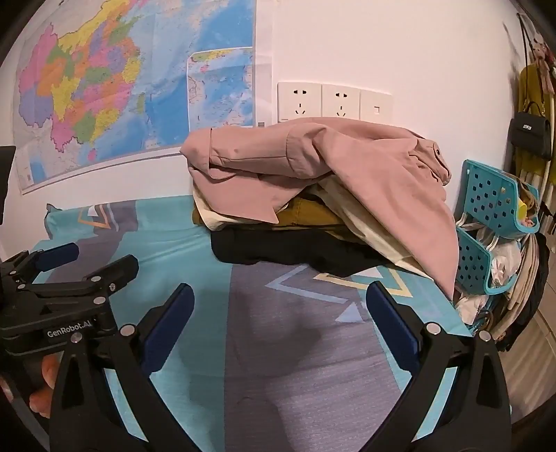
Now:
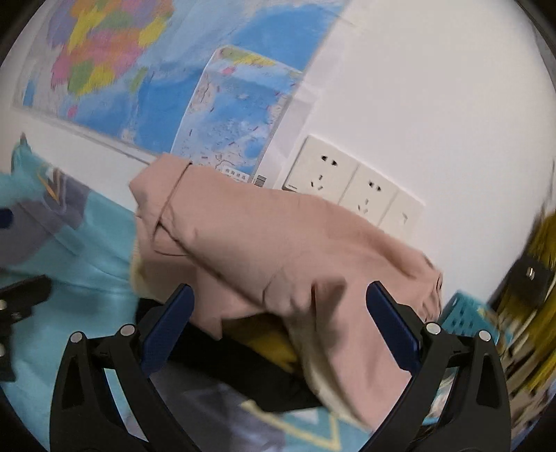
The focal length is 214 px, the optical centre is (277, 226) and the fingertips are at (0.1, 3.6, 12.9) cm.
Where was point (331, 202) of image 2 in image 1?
[316, 117]
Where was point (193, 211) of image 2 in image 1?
[229, 143]
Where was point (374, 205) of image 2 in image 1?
[348, 108]
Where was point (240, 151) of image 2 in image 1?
[238, 113]
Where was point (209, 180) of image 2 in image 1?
[229, 131]
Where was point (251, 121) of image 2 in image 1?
[236, 91]
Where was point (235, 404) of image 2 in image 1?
[311, 278]
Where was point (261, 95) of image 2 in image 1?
[234, 72]
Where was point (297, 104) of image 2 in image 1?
[261, 67]
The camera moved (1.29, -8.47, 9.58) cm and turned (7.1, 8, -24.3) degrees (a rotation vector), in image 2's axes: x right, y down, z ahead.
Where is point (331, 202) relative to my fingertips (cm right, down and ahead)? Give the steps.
In image 1: (316, 117)
Lens distortion: too large to triangulate
Depth ≈ 27.9 cm
Right of the camera ≈ 7.3 cm
Down from the camera ≈ -3.2 cm
From the fingertips = (right, down, depth) - fingertips = (7.3, -3.2, 27.9) - (0.1, 3.6, 12.9) = (7.2, -6.8, 15.0) cm
Would closing now pinch that exact spot? no
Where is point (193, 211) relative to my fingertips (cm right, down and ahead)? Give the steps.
In image 1: (229, 143)
Lens distortion: too large to triangulate
Depth ≈ 16.0 cm
Right of the camera ≈ -6.7 cm
Down from the camera ≈ -1.1 cm
From the fingertips = (right, down, depth) - fingertips = (-6.7, -1.1, 16.0) - (0.1, 3.6, 12.9) = (-6.8, -4.7, 3.1) cm
Would closing now pinch that exact spot? no
